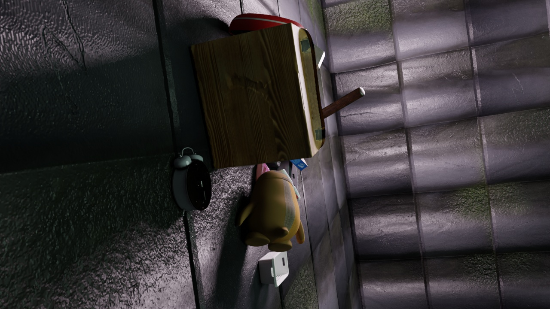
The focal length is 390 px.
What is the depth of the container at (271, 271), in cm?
110.8
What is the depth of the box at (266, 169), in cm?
119.7
